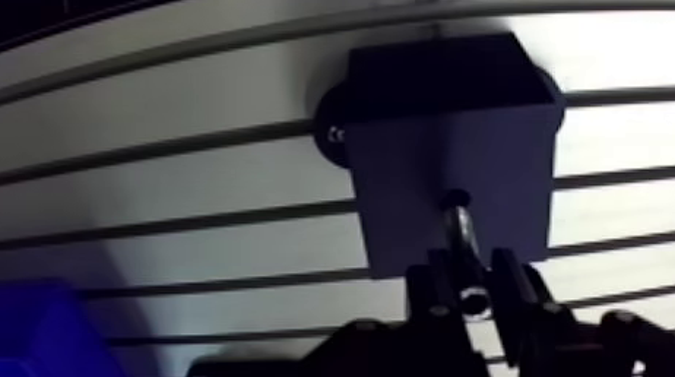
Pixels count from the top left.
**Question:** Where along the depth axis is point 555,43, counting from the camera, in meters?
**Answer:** It's roughly 0.235 meters from the lens.

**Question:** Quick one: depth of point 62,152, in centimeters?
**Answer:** 28.2 centimeters.

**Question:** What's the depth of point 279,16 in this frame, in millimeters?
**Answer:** Approximately 236 millimeters.

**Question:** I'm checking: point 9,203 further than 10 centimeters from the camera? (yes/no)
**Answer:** yes

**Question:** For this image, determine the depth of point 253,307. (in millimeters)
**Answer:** That's 348 millimeters.

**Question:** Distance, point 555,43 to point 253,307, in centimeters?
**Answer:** Somewhere around 23.7 centimeters.

